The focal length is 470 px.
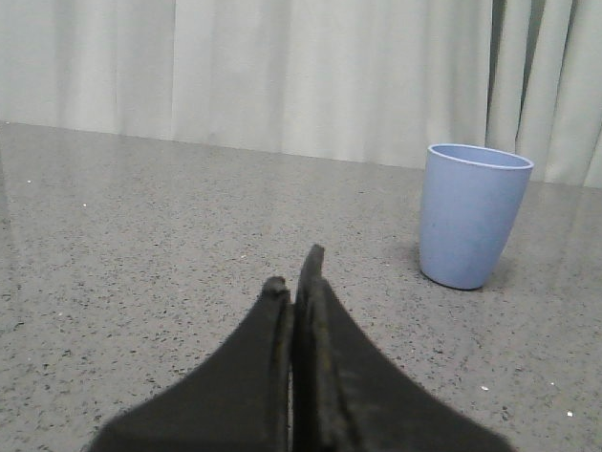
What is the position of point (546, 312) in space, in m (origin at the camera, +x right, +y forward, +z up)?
(0.187, 0.363, -0.065)

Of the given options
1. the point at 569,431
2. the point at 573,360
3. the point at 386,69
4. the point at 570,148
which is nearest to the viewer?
the point at 569,431

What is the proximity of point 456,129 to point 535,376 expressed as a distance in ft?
1.805

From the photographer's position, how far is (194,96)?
0.748 meters

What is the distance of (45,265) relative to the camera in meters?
0.347

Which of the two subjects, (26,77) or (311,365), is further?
(26,77)

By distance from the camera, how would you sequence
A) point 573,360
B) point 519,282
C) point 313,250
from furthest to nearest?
point 519,282
point 573,360
point 313,250

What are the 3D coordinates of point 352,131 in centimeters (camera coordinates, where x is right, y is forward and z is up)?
(8.5, 77.1, 15.7)

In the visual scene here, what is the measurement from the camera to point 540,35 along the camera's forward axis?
0.718 metres

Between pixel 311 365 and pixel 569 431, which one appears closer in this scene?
pixel 311 365

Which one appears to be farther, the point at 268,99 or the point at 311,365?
the point at 268,99

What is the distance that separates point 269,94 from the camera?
74.7 centimetres

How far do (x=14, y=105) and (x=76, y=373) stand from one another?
67.8 cm

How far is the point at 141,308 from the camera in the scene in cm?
30.7

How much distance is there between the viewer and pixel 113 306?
1.003 ft

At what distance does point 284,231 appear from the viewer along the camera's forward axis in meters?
0.458

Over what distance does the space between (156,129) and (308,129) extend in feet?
0.823

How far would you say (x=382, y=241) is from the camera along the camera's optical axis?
46.3 centimetres

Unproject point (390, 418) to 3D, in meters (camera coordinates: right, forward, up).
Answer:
(0.012, 0.064, -0.026)

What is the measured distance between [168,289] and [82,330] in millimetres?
67

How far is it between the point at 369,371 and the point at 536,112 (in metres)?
0.804

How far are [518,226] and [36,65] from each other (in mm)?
741

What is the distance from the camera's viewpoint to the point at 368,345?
0.289 feet
